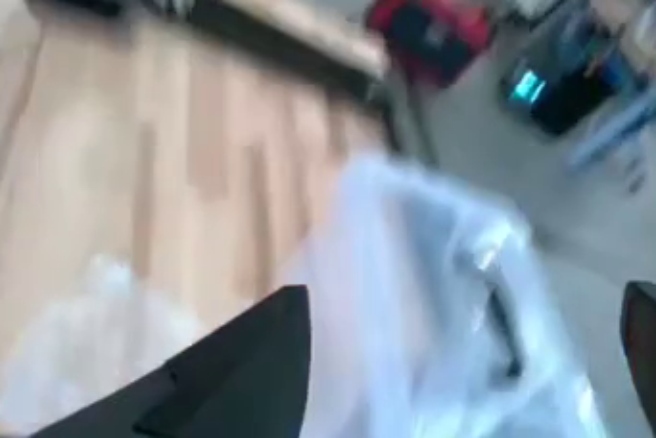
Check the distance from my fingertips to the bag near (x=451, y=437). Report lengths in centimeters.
The bag near (x=451, y=437) is 27.0 cm away.
